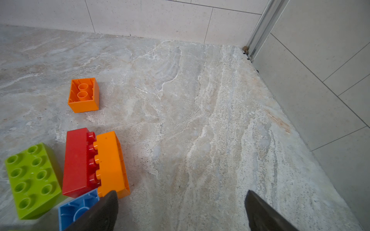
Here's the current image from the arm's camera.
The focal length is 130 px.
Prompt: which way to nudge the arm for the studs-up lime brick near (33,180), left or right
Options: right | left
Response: left

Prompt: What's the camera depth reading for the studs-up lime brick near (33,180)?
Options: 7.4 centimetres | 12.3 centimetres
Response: 12.3 centimetres

